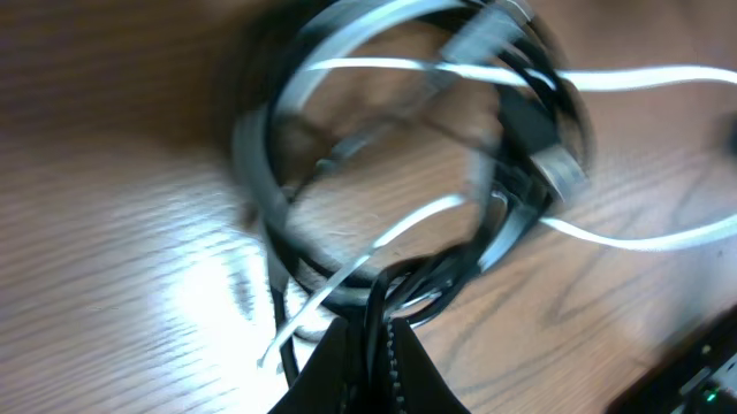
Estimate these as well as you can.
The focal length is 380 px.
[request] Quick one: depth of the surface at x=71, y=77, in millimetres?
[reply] 109
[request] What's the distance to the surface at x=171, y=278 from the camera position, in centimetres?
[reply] 13.7
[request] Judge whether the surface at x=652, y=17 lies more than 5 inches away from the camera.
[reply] Yes.
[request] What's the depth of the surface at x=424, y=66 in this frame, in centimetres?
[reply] 15.9
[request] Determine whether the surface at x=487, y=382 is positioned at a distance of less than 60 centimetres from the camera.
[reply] Yes.
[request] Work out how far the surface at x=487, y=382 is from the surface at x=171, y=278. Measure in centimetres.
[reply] 20.4
